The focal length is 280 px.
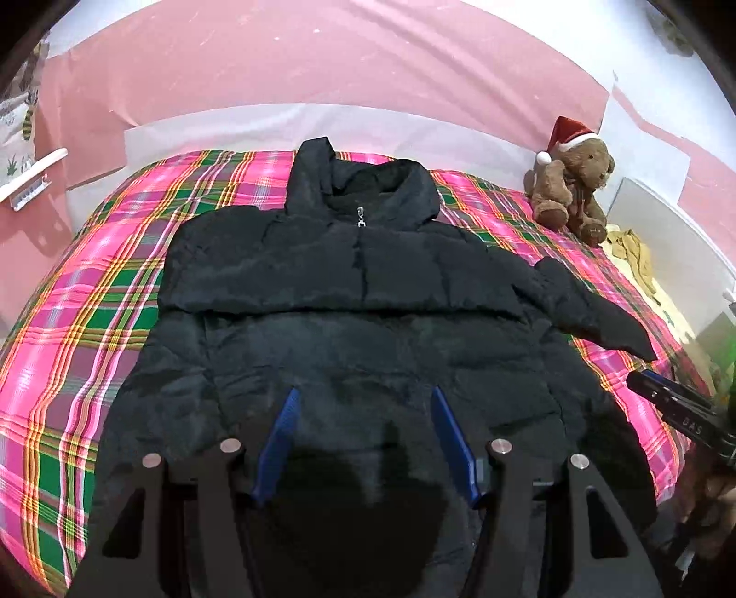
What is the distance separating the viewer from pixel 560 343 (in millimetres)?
287

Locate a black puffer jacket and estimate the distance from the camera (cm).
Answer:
(359, 294), 26.2 cm

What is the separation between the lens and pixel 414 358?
235mm

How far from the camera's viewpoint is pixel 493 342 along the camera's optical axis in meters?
0.267

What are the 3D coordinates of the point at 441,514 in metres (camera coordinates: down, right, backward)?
(0.121, 0.047, -0.137)

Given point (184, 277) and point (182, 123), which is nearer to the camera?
point (184, 277)

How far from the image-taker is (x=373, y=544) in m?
0.118

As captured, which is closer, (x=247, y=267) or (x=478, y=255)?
(x=247, y=267)

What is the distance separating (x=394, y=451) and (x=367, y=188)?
1.576 ft

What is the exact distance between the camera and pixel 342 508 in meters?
0.133

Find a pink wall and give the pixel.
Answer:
(322, 59)

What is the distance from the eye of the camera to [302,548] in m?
0.110

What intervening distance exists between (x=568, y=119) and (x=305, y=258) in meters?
0.965

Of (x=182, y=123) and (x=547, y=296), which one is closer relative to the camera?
(x=547, y=296)

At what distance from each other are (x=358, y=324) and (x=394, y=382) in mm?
66

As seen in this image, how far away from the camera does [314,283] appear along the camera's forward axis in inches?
10.32

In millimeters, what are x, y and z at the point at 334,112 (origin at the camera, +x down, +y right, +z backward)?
(-574, -83, -647)

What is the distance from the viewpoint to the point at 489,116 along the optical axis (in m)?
0.677

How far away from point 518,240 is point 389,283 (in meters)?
0.478
